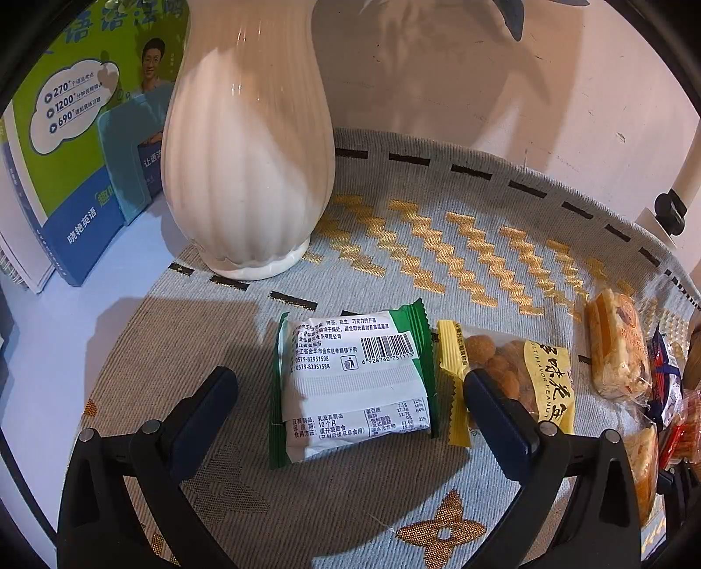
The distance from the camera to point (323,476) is 0.092 m.
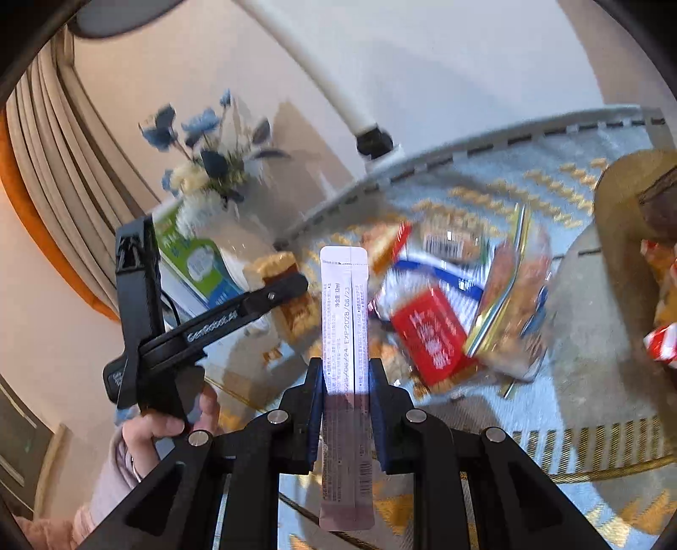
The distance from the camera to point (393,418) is 0.079 m.
